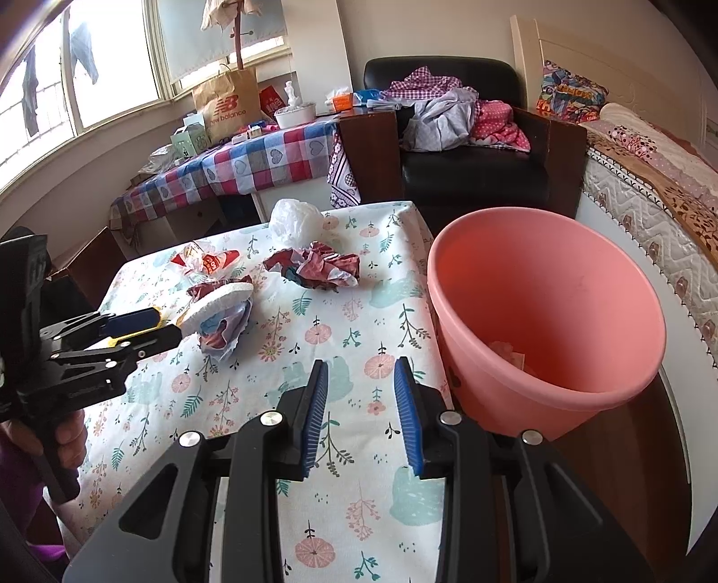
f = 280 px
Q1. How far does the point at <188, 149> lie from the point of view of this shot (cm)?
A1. Roughly 105.7 centimetres

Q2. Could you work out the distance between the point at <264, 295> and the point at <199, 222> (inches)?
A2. Roughly 55.1 inches

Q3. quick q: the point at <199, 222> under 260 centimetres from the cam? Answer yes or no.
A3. Yes

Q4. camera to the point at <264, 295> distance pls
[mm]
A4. Roughly 274 millimetres

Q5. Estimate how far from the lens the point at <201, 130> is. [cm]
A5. Roughly 103.5 centimetres

